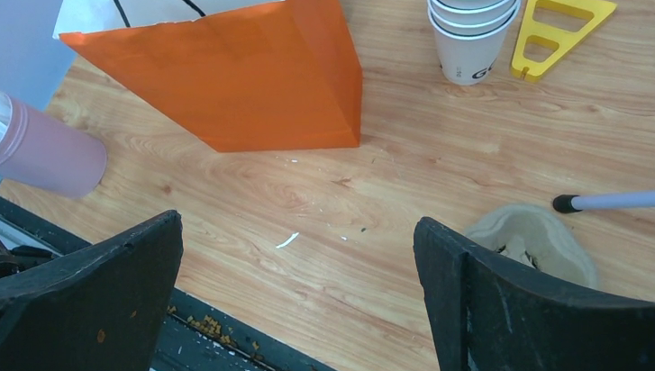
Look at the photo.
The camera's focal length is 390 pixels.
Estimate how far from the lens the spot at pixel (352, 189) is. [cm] 48.4cm
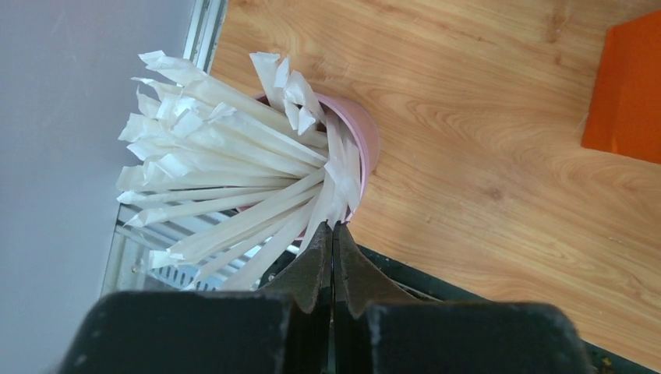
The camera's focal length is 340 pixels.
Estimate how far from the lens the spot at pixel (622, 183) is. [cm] 33.6cm
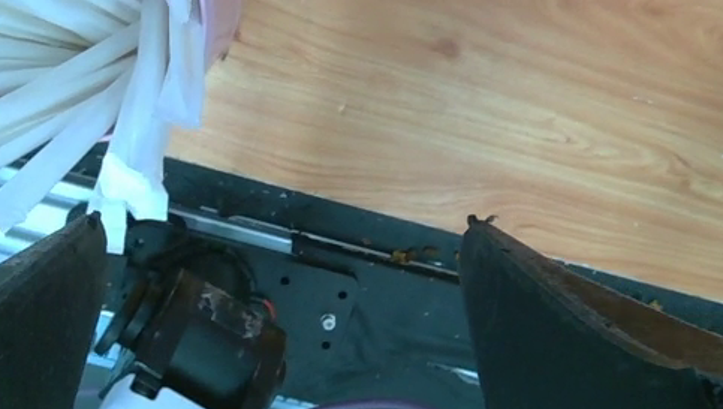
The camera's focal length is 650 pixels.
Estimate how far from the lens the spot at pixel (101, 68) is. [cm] 26.8cm
